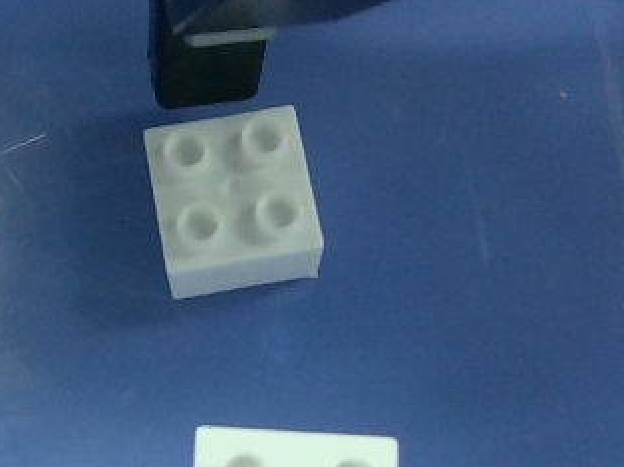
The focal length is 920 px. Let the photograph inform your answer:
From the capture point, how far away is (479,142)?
0.218 meters

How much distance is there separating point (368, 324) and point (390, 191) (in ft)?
0.103

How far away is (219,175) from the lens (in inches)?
7.36

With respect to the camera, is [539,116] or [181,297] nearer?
[181,297]

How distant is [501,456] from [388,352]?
0.031 meters

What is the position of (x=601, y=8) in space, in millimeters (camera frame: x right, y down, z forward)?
(68, -53, 232)

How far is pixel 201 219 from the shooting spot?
0.183m

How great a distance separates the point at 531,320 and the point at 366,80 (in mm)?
67

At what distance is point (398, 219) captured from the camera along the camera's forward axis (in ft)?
0.688

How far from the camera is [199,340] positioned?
0.196m

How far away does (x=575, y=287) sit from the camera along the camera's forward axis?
20.8 centimetres

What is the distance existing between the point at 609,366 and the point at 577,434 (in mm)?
16

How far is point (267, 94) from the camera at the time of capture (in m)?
0.218

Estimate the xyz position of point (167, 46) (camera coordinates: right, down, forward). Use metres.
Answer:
(-0.028, -0.036, 0.179)

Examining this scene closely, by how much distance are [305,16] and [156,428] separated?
100mm

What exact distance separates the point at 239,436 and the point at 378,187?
83mm

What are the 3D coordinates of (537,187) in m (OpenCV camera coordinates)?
(0.050, -0.010, 0.215)

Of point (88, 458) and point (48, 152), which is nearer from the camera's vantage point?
point (88, 458)

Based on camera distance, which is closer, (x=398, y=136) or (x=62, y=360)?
(x=62, y=360)

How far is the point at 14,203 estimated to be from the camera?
0.204m

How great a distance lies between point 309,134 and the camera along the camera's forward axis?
0.215 meters
